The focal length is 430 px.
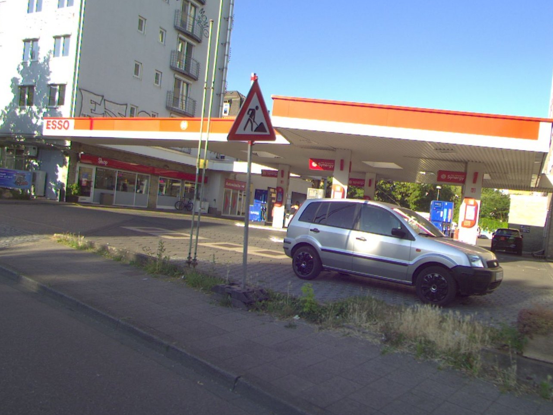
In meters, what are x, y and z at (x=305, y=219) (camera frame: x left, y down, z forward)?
(-0.59, 0.22, 8.25)

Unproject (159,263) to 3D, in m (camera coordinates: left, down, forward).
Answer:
(2.06, 0.97, 7.86)

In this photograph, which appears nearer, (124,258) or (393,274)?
(393,274)

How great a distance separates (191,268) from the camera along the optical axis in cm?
766

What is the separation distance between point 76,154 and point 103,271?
20.5 m

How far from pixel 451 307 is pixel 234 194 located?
31.4 m

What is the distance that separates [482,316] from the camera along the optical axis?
5.81m

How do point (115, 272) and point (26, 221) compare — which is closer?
point (115, 272)

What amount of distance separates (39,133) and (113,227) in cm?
1495

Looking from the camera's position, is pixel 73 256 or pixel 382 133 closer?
pixel 73 256

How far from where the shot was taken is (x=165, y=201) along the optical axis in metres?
32.0

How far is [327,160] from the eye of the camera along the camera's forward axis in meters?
16.2

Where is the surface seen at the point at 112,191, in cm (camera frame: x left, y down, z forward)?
(1027, -94, 2832)

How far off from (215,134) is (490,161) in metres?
10.8

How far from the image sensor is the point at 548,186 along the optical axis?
19478 millimetres

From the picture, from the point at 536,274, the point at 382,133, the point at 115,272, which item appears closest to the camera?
the point at 115,272

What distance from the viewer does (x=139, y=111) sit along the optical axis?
29.5m

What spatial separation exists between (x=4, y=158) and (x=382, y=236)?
2926cm

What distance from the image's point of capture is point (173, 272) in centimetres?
762

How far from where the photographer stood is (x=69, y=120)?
2320cm

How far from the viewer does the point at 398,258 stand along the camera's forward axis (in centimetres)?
667

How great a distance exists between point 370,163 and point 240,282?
14374mm

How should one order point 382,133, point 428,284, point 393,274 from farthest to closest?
1. point 382,133
2. point 393,274
3. point 428,284
